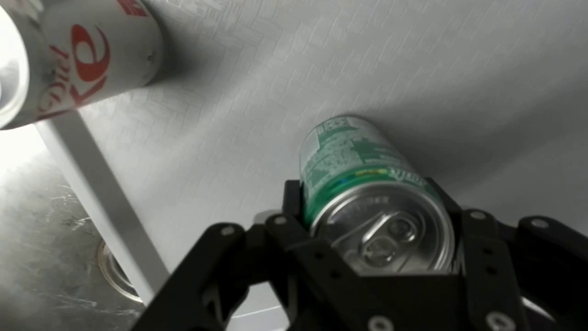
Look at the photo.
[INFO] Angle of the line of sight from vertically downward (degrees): 22
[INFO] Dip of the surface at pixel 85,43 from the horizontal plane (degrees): 89
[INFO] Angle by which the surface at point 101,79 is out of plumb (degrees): 1
